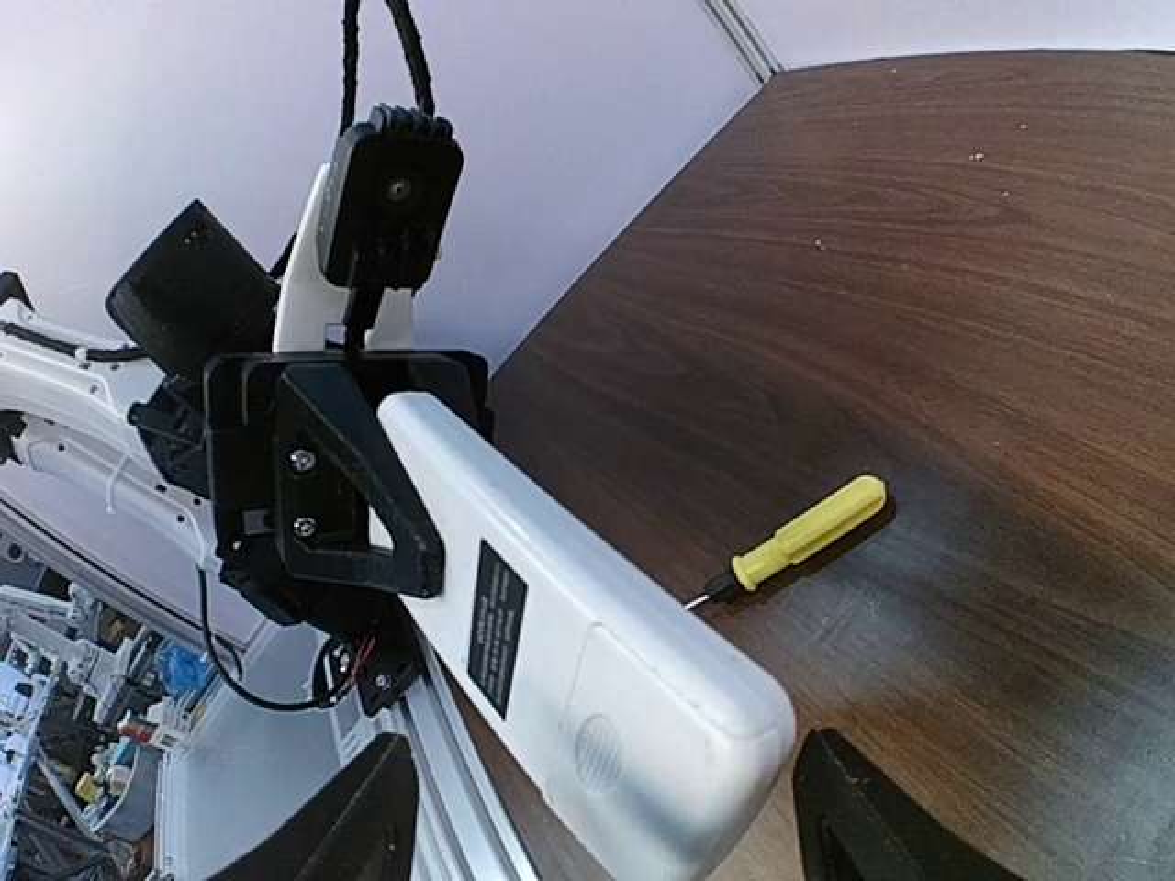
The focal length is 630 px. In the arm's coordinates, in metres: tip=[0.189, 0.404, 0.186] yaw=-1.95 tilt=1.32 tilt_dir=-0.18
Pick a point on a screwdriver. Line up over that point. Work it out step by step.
Screwdriver: at (858, 500)
Where the gripper would land: (608, 771)
Error right in the image ≈ 0.030 m
Error up in the image ≈ 0.147 m
Image right, in the arm's axes = (cos(yaw), sin(yaw)) = (cos(-1.95), sin(-1.95)) = (-0.370, -0.929)
Image up, in the arm's axes = (-sin(yaw), cos(yaw)) = (0.929, -0.370)
Move = error right × image right + error up × image up = 0.030 × (-0.370, -0.929) + 0.147 × (0.929, -0.370) = (0.125, -0.082) m
Target = tip + move = (0.189, 0.404) + (0.125, -0.082) = (0.314, 0.322) m
Length of the move = √(0.125² + (-0.082)²) = 0.149 m
Lined up before moving (within 0.02 m)? 0.149 ≥ 0.02, so no
